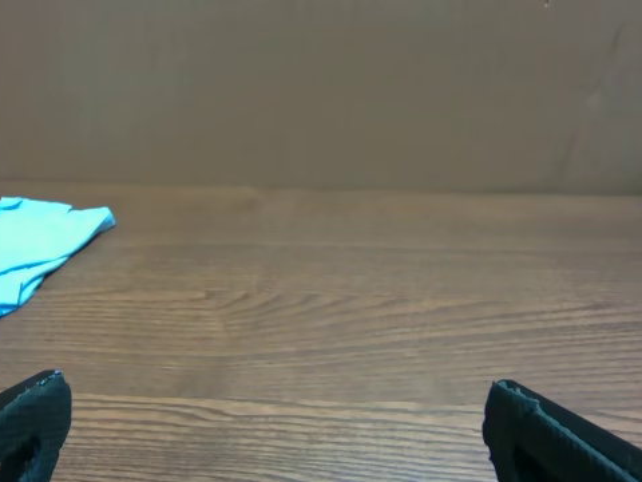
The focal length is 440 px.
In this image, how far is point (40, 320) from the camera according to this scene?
34.6cm

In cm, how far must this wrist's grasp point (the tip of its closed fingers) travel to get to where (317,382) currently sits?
23.0

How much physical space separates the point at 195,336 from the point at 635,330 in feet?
1.218

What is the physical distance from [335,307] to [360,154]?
0.273 meters

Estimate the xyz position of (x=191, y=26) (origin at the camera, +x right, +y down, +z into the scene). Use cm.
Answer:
(-15.0, -24.9, 49.1)

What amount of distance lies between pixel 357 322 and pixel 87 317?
0.759 ft

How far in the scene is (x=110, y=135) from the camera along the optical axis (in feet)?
1.833

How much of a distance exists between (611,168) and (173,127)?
1.986 feet

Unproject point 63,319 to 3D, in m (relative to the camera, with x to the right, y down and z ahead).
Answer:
(-0.219, 0.067, 0.350)

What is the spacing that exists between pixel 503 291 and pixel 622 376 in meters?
0.114

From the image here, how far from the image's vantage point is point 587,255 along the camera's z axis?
1.638ft

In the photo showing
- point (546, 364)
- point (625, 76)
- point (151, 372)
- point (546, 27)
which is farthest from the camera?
point (625, 76)

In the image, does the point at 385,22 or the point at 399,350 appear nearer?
the point at 399,350

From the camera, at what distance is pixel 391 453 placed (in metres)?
0.271

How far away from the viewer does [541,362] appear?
13.81 inches

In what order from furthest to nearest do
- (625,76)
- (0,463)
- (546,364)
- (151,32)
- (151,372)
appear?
(625,76) → (151,32) → (546,364) → (151,372) → (0,463)

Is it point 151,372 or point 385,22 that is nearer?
point 151,372

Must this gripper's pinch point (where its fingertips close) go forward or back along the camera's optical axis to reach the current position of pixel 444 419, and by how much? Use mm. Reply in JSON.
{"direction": "forward", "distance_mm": 202}

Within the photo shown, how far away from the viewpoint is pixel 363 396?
0.307 meters

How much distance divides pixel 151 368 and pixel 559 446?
29.5cm

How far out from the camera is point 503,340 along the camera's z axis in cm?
36.9

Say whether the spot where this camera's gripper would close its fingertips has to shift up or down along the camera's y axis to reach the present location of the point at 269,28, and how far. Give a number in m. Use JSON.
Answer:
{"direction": "up", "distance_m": 0.280}

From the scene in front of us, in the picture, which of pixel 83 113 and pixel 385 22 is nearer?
pixel 385 22

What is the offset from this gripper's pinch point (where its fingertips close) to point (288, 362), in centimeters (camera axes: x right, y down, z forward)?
(-1.6, 5.8, 23.4)

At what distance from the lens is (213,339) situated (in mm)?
344

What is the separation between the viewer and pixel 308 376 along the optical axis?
319 millimetres

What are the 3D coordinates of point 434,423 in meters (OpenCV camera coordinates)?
(0.074, 0.120, 0.293)
